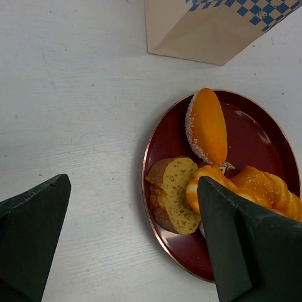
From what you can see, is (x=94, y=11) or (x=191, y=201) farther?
(x=94, y=11)

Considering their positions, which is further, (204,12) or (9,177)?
(204,12)

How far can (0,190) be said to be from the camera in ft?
0.937

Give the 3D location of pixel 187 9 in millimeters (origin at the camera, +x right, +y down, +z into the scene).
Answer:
(46, -179, 315)

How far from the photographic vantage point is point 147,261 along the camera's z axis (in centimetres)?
34.3

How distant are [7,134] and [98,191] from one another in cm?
13.5

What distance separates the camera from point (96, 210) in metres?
0.327

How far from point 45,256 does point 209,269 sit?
12.50 inches

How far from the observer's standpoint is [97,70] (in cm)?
36.1

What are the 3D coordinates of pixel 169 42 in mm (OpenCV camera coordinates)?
(27, -164, 375)

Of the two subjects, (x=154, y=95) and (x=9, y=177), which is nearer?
(x=9, y=177)

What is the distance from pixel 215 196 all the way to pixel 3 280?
0.089m

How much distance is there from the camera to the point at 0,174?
0.289 metres

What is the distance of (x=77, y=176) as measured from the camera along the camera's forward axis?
0.324 meters

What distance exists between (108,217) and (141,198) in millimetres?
54

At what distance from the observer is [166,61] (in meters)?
0.411

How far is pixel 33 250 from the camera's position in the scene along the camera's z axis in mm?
98
